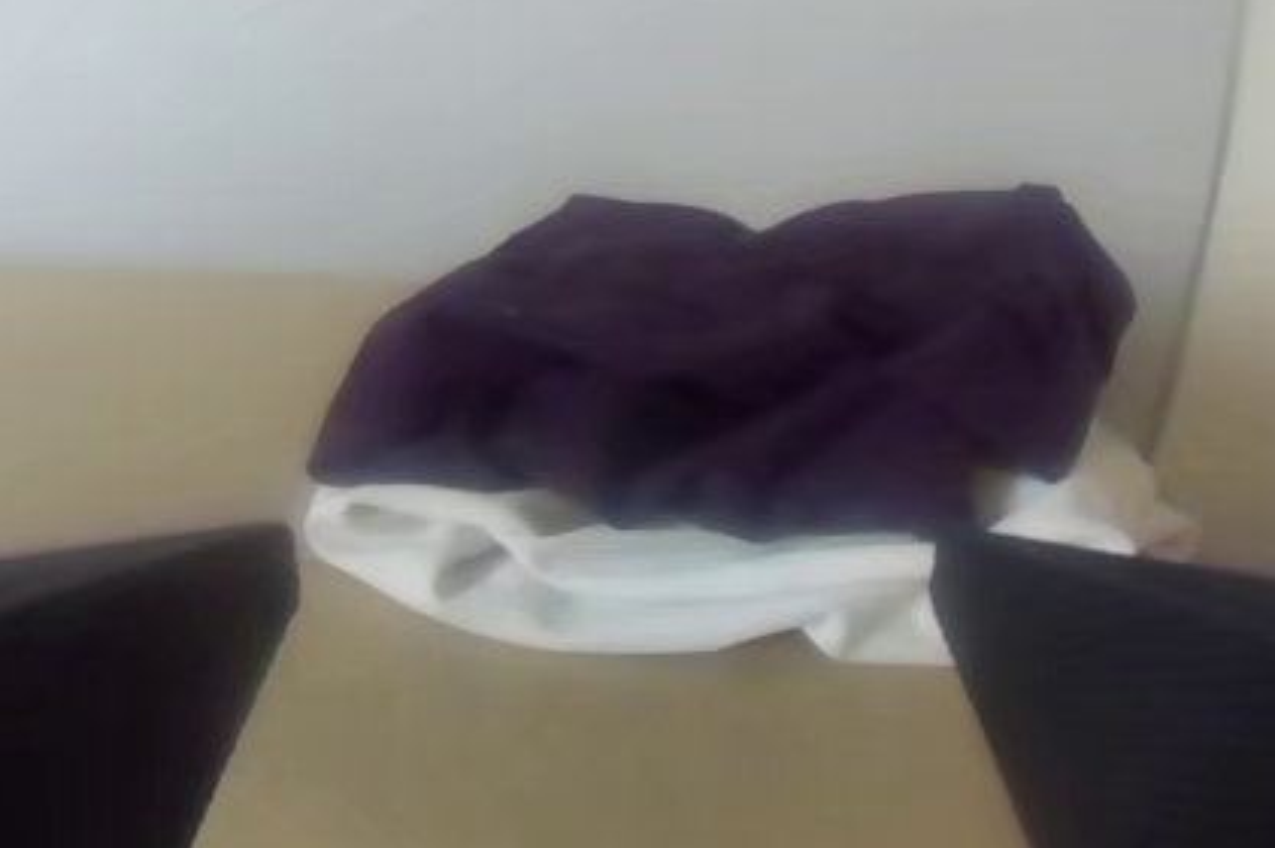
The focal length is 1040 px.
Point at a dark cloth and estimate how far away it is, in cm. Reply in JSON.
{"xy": [695, 367], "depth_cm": 30.7}
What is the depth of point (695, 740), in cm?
26.0
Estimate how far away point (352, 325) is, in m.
0.50
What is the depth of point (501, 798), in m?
0.24
